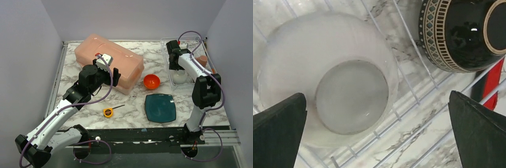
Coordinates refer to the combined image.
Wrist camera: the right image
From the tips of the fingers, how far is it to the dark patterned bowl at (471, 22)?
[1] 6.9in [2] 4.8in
2
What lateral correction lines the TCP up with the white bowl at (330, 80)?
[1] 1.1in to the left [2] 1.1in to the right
1
